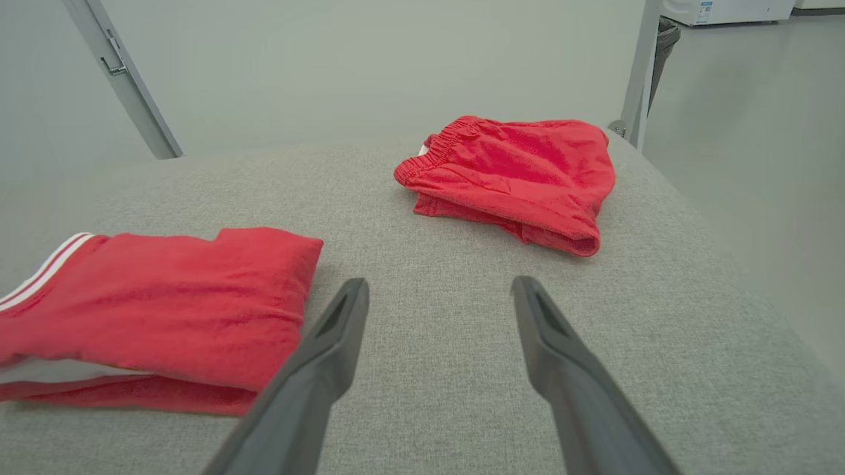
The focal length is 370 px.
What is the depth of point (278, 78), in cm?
68.4
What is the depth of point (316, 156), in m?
0.41
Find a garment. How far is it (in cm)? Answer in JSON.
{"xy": [532, 197], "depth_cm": 25.7}
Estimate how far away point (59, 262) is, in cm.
23.6
